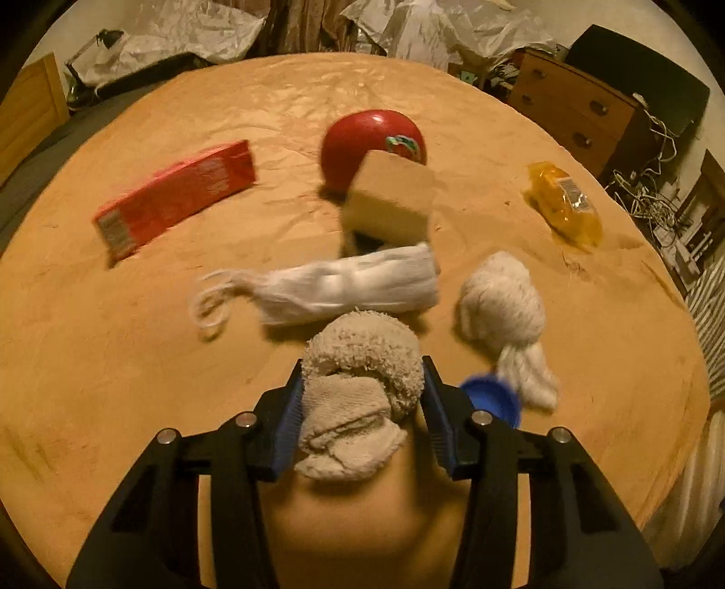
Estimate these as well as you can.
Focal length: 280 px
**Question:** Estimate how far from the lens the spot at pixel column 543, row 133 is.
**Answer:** Approx. 17.5 inches.

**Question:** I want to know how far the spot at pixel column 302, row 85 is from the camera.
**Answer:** Approx. 16.5 inches.

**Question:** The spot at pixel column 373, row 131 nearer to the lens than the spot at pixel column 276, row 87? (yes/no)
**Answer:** Yes.

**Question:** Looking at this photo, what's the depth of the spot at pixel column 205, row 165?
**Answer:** Approx. 6.1 inches.

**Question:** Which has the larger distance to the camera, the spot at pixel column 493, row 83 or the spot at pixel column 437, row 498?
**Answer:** The spot at pixel column 493, row 83.

